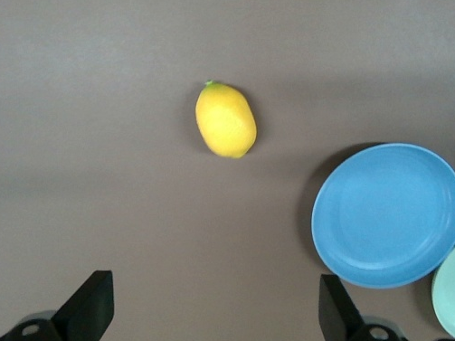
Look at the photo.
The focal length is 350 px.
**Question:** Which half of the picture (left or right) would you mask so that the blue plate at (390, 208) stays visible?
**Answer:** Left

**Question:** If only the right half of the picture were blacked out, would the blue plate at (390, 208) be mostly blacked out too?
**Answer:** Yes

